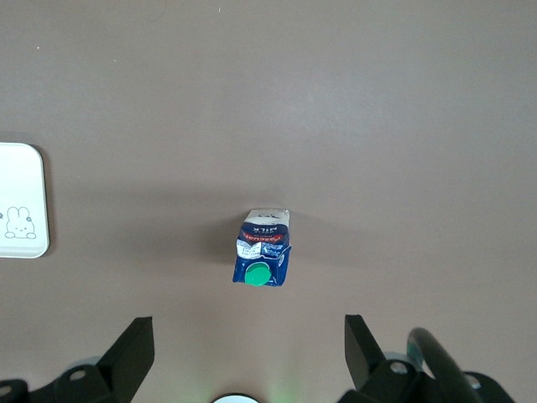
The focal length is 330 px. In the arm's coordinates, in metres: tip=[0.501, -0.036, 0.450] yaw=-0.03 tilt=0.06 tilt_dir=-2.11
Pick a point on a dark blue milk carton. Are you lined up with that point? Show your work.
Dark blue milk carton: at (263, 247)
Spot straight below the gripper: (269, 194)
Offset right in the image ≈ -0.003 m
Offset up in the image ≈ -0.042 m
Image right, in the arm's axes = (cos(yaw), sin(yaw)) = (cos(-0.03), sin(-0.03)) = (1.000, -0.030)
Image up, in the arm's axes = (-sin(yaw), cos(yaw)) = (0.030, 1.000)
Move = offset right · image right + offset up · image up = -0.003 · (1.000, -0.030) + (-0.042) · (0.030, 1.000) = (-0.004, -0.042) m
Goal = tip + move = (0.501, -0.036) + (-0.004, -0.042) = (0.497, -0.078) m
Distance to move = √((-0.004)² + (-0.042)²) = 0.042 m
Lined up (within 0.02 m)? 0.042 ≥ 0.02, so no
